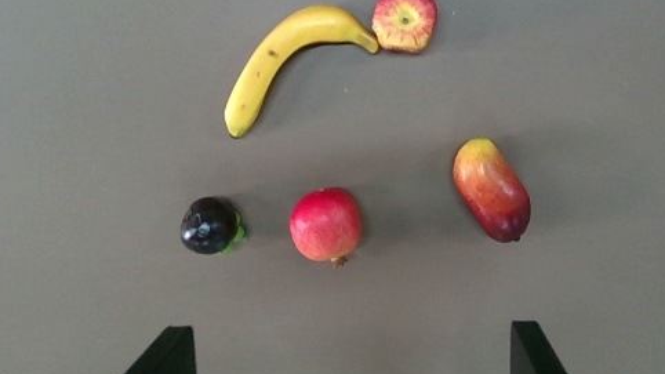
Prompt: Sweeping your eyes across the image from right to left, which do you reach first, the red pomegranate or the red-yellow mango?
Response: The red-yellow mango.

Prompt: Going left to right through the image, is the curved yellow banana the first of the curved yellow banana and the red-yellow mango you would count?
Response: Yes.

